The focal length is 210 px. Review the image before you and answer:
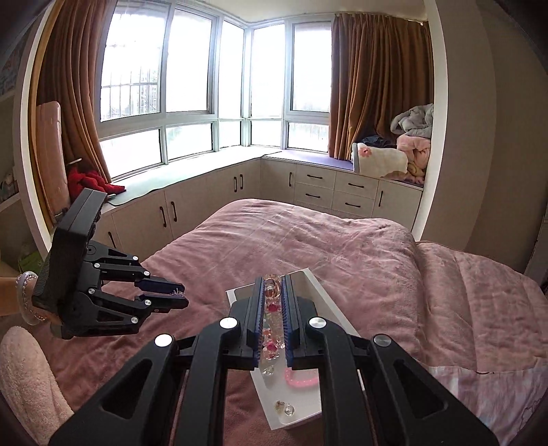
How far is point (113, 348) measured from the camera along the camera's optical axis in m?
0.322

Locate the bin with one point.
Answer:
[240, 295]

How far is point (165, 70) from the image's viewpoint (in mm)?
1255

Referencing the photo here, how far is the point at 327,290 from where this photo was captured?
50.8cm

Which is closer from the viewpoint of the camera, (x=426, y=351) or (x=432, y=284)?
(x=426, y=351)

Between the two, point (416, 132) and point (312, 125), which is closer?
point (416, 132)

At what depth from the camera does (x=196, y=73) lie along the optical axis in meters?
1.580

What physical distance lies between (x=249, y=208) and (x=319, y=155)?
145.8 centimetres

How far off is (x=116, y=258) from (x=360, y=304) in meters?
0.474

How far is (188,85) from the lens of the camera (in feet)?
5.169

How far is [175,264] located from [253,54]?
8.819 feet

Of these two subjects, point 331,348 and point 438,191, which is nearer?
point 331,348

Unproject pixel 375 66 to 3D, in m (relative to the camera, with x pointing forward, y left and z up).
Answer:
(1.337, -0.932, 1.479)

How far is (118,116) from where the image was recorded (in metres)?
1.111

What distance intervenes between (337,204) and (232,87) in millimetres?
1834

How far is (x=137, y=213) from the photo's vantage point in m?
0.941

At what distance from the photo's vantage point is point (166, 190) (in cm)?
108.7

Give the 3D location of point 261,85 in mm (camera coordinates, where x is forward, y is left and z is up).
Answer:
(2148, 144, 1739)
